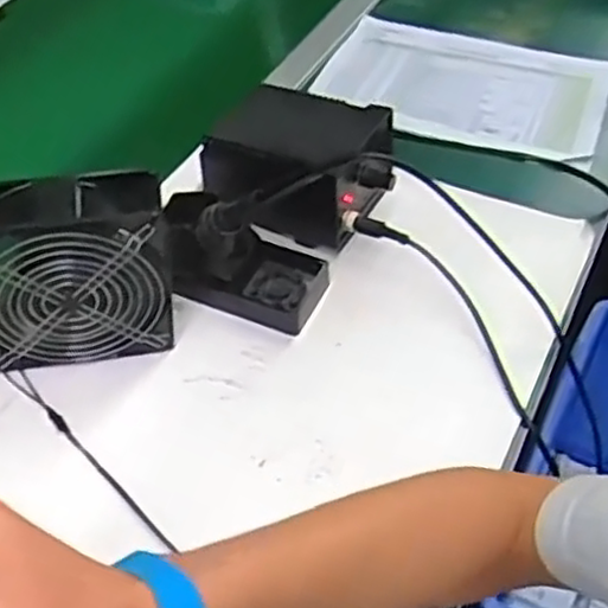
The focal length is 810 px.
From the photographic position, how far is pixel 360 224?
27.39 inches

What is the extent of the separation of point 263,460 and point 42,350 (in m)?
0.189

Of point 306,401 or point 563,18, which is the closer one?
point 306,401

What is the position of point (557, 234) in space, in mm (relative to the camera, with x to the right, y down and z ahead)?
(221, -62, 738)

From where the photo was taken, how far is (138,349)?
637 millimetres

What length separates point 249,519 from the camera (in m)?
0.557

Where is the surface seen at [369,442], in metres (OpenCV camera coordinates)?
(0.046, 0.100, 0.600)

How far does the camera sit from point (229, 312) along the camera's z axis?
673mm

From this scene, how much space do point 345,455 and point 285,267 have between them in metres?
0.185

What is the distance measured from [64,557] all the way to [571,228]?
56.5 cm

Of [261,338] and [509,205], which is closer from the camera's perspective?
[261,338]

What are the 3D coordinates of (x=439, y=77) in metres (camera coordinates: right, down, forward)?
(0.142, -0.241, 0.876)

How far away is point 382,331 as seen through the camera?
65.4cm

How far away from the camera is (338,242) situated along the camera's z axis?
0.718 m

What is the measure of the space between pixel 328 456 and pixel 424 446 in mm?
69

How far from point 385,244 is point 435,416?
16.0 centimetres

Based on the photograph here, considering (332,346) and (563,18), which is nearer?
(332,346)

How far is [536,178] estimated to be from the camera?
75.0 cm

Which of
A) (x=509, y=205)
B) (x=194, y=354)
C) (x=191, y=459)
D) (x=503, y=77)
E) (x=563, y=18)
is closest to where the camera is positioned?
(x=191, y=459)

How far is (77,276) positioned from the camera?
563 millimetres

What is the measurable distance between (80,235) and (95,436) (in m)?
0.152

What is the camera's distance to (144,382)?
0.628 meters

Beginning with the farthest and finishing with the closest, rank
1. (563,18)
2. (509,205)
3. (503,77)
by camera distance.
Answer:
(563,18)
(503,77)
(509,205)
